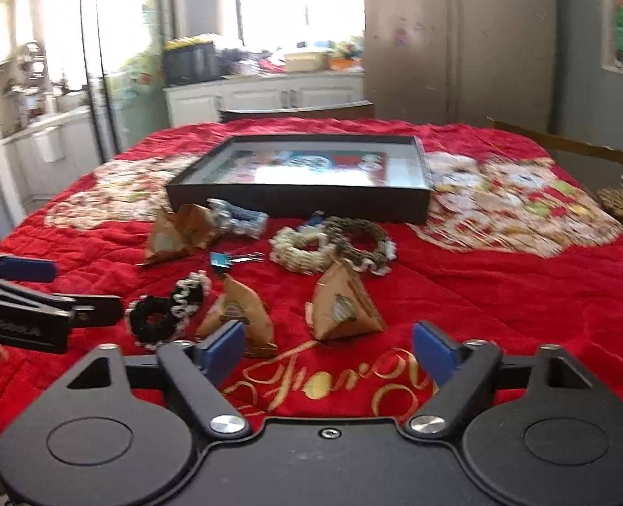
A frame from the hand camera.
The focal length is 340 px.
<question>how far behind the black box seen at (299, 192), depth-wise, is the spot at pixel (270, 34)? In meters, please. Reply in plain English.</question>
<answer>The gap is 1.700 m.</answer>
<question>From the camera's viewpoint, is the spot at pixel (63, 409) closer in than the paper packet seen at (342, 311)? Yes or no?</question>
<answer>Yes</answer>
<question>Which is closer: the spot at pixel (513, 206), the spot at pixel (477, 245)? Reply in plain English.</question>
<answer>The spot at pixel (477, 245), it seems.</answer>
<question>How far does the camera sit from the spot at pixel (219, 231)? In meters, please. Reply in plain English.</question>
<answer>About 0.347 m from the camera.</answer>
<question>the depth at the spot at pixel (457, 235)? In meters, please. Reply in plain English.</question>
<answer>Looks like 0.328 m.</answer>
